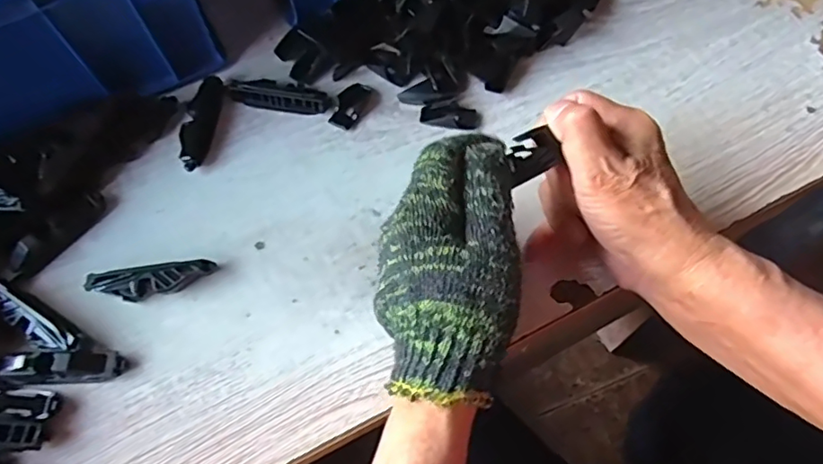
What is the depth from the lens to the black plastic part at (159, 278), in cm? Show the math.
Edge pixels: (83, 286), (218, 268)
Real span across the view ≈ 8.9 cm
Span in the image = √((218 − 83)² + (286 − 268)²) = 136 px
Focal length ≈ 560 px
Distance = focal length × real span ÷ span in the image = 560 × 8.9 ÷ 136 = 36.6 cm
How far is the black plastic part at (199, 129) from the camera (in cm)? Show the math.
Edge pixels: (214, 75), (186, 170)
Real span across the view ≈ 7.4 cm
Span in the image = √((214 − 186)² + (170 − 75)²) = 99 px
Distance = focal length × real span ÷ span in the image = 560 × 7.4 ÷ 99 = 41.9 cm
